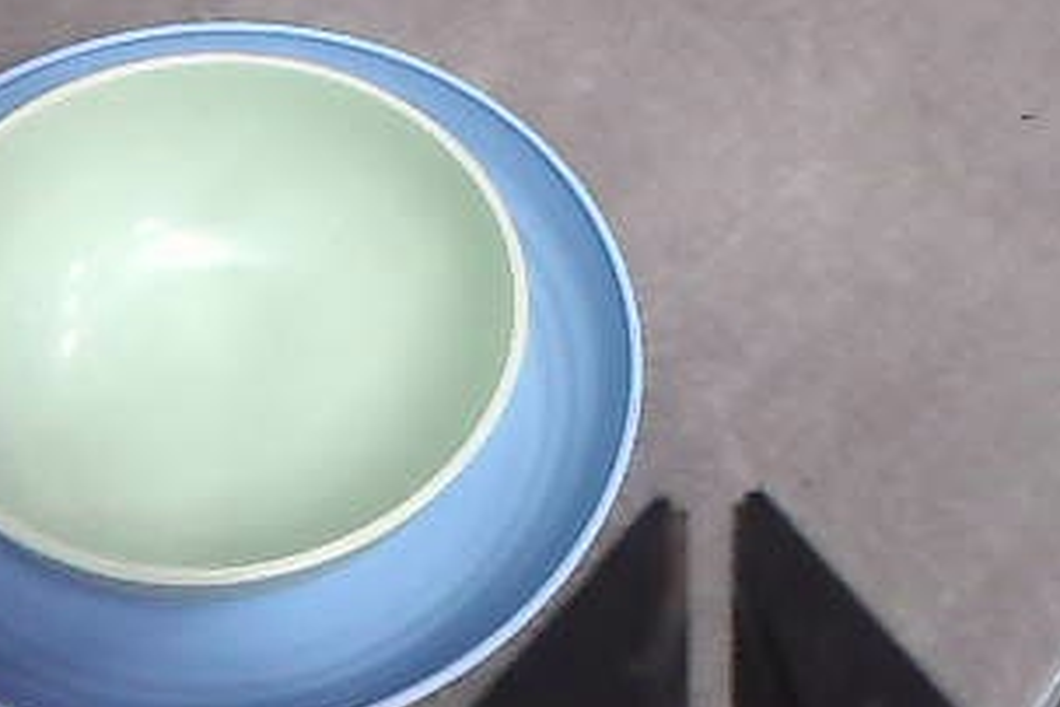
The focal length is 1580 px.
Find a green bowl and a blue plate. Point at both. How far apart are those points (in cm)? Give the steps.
Green bowl: at (208, 309), depth ≈ 38.9 cm
Blue plate: at (106, 666), depth ≈ 32.9 cm
Gap in the image plane ≈ 6.8 cm
Depth gap = 38.9 - 32.9 = 6.0 cm
Straight-line distance = √(gap in the image plane² + depth gap²) = √(6.8² + 6.0²) = 9.1 cm
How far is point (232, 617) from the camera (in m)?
0.341
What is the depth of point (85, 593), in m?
0.335
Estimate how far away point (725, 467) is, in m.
0.422
